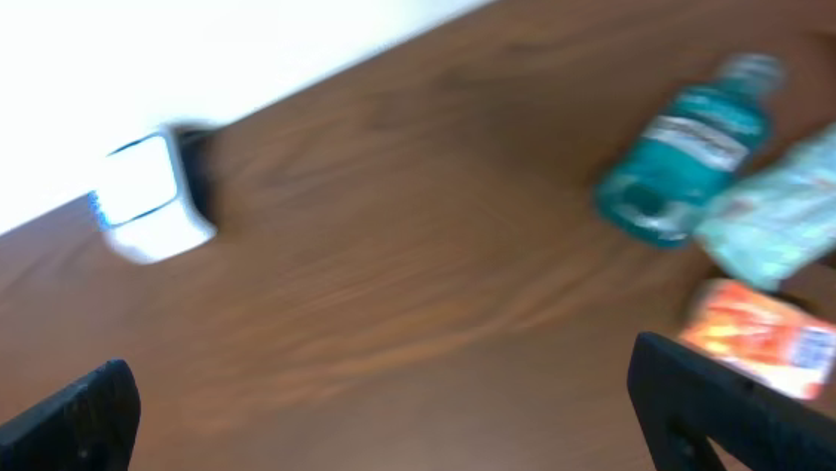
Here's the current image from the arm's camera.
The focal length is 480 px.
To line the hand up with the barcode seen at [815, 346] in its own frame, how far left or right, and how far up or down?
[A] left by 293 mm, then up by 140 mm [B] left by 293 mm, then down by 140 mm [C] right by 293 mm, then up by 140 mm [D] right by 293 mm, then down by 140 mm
D
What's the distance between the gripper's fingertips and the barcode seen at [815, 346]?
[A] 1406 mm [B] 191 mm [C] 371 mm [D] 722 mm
C
